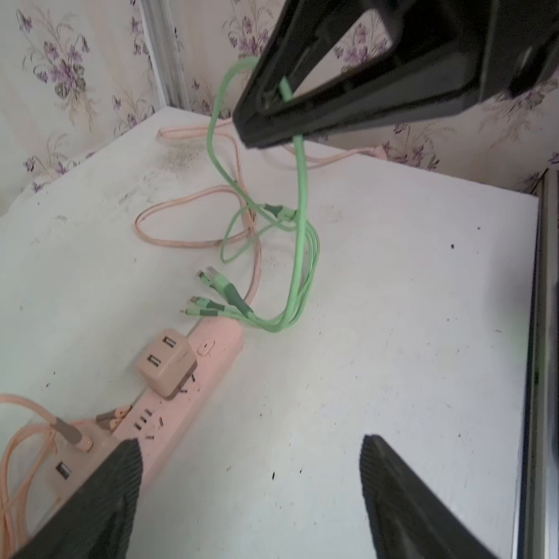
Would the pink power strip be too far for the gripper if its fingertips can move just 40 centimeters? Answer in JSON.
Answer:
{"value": false}
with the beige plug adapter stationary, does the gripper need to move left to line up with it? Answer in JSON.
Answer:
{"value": true}
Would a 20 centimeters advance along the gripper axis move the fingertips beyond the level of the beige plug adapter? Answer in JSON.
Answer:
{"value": true}
